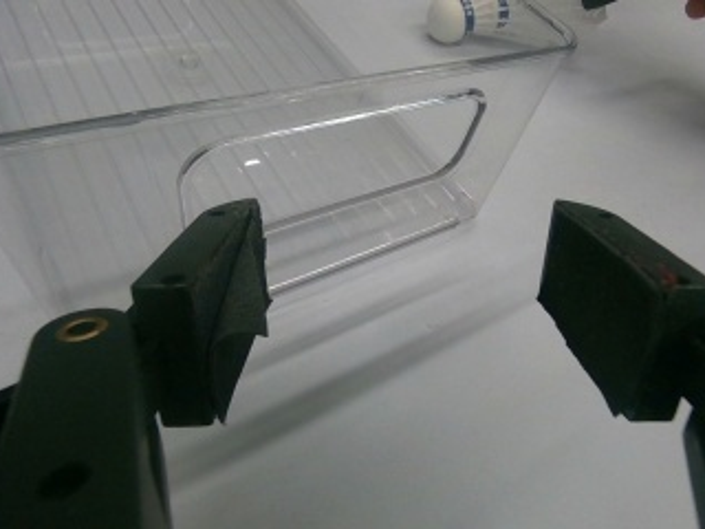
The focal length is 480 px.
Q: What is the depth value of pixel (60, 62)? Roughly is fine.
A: The depth is 0.21 metres.
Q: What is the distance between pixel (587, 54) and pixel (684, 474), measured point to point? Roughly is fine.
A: approx 0.28 metres
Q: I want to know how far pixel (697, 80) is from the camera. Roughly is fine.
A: Roughly 0.33 metres from the viewpoint.
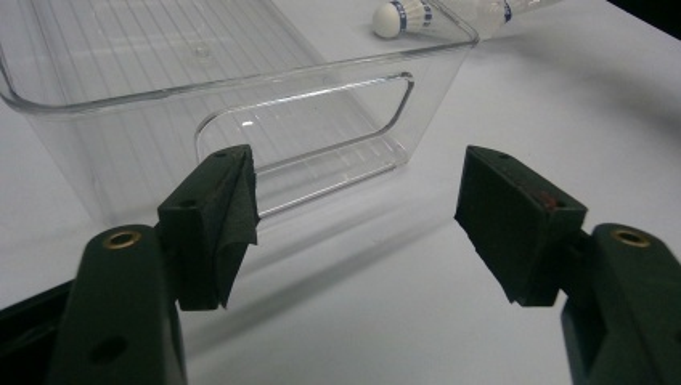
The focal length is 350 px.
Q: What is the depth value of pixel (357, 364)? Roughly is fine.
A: The depth is 0.13 metres.
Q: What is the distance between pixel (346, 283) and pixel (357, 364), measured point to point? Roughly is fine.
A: approx 0.03 metres
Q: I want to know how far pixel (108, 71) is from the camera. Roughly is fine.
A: Roughly 0.20 metres from the viewpoint.
